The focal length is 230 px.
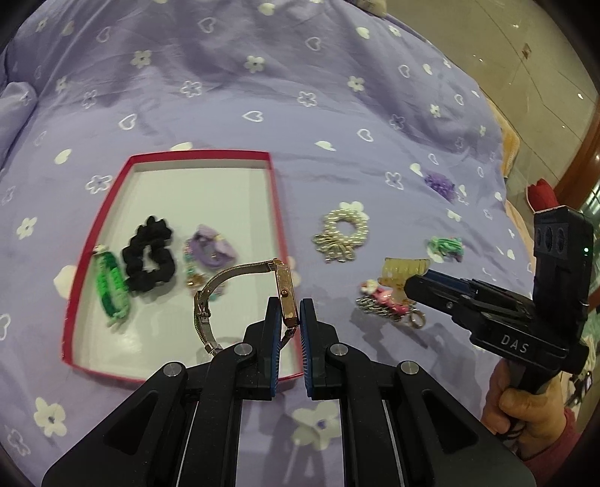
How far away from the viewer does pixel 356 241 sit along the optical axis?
272 mm

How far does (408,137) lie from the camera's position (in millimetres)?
506

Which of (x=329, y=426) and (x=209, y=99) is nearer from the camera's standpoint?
(x=329, y=426)

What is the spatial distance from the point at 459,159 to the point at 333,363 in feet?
2.476

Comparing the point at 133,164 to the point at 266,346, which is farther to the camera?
the point at 133,164

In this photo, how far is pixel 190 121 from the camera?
0.339 meters

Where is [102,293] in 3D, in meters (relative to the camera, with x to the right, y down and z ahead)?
(-0.179, 0.045, 0.164)

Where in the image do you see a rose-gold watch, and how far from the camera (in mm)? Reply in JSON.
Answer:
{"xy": [286, 295], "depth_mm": 116}

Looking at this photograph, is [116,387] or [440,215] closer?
[116,387]

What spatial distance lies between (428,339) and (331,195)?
22.9cm

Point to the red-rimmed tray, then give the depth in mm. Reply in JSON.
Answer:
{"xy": [275, 215], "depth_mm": 254}

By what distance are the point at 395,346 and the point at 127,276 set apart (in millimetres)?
278

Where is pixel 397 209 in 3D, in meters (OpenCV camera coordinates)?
(0.173, -0.060, 0.341)

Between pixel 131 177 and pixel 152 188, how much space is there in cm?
5.0

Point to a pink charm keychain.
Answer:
(388, 305)

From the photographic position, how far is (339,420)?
13.5 cm

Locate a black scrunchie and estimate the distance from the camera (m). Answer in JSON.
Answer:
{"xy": [149, 255], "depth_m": 0.204}

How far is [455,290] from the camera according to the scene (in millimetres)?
132

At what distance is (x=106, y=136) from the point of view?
10.99 inches

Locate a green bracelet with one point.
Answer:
(111, 288)

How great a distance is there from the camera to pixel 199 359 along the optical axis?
0.549 ft

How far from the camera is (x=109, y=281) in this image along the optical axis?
0.175m

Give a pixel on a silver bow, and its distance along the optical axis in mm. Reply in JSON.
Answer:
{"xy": [343, 233], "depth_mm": 282}
